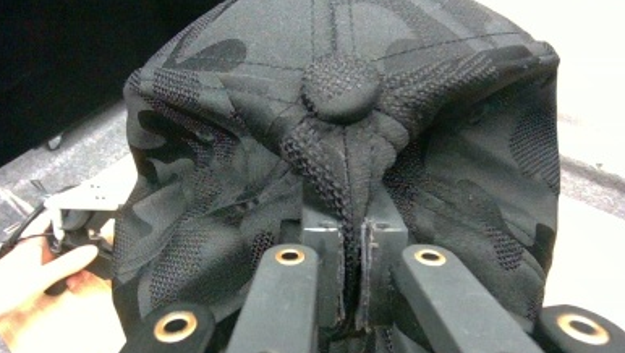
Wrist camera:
camera to pixel (423,110) distance pls
Answer: Roughly 3.6 inches.
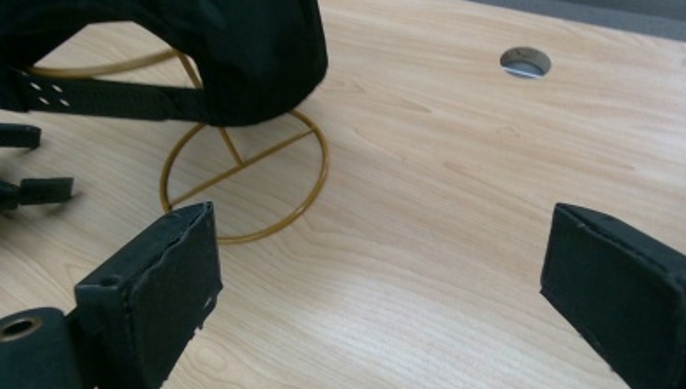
camera to pixel (457,125) distance pls
Answer: Roughly 14.0 inches.
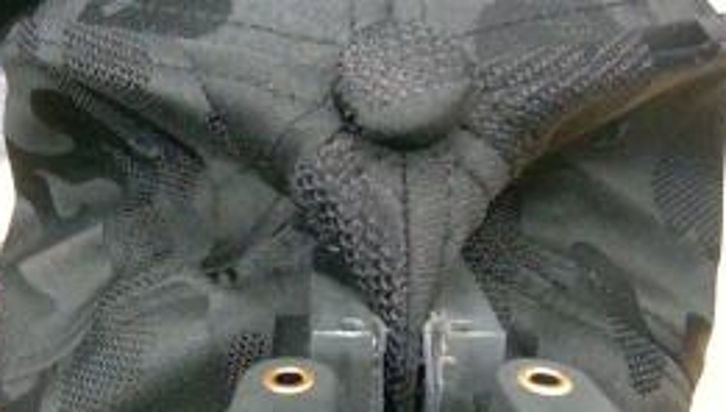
camera to pixel (563,282) distance pls
Answer: Roughly 4.7 inches.
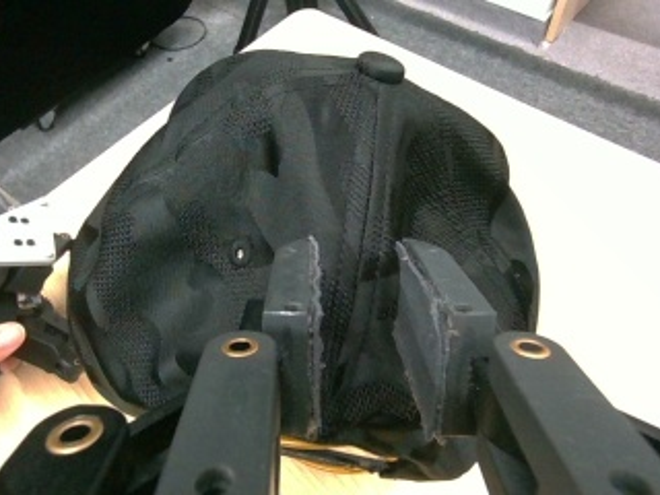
camera to pixel (11,361) distance pls
Answer: Roughly 14.0 inches.
